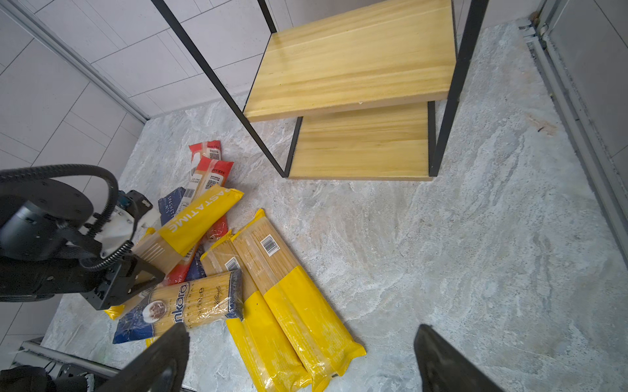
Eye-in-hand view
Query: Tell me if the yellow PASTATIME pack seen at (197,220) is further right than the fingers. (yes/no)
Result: no
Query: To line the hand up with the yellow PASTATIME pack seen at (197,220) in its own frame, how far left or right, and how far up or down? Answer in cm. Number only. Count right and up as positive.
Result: (-22.5, -13.9)
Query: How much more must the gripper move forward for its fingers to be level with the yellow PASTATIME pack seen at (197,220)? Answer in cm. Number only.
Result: 33.3
